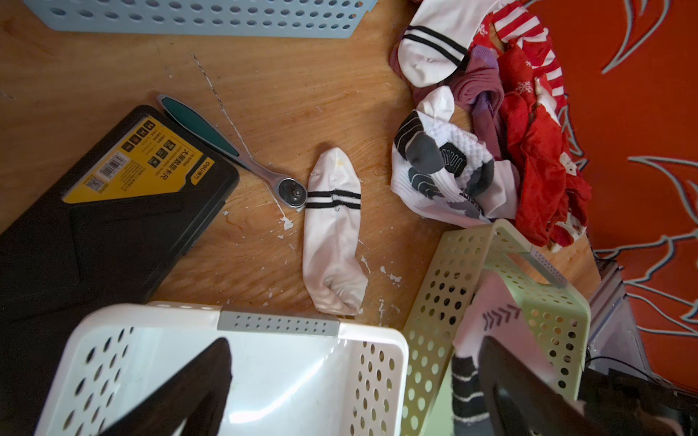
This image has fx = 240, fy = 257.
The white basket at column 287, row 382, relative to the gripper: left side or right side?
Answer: Left.
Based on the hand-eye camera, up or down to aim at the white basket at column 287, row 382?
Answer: Down.
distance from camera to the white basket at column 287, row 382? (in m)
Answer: 0.23m.
